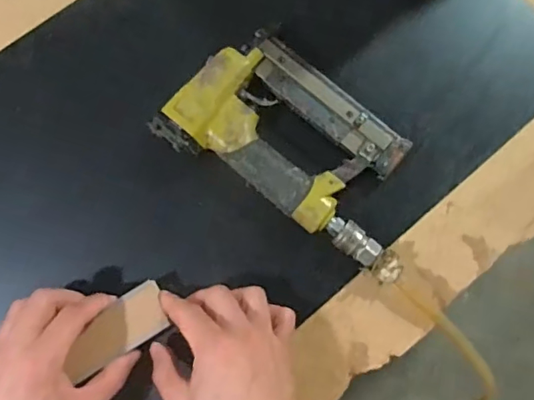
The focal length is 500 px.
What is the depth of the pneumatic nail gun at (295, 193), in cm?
44.9
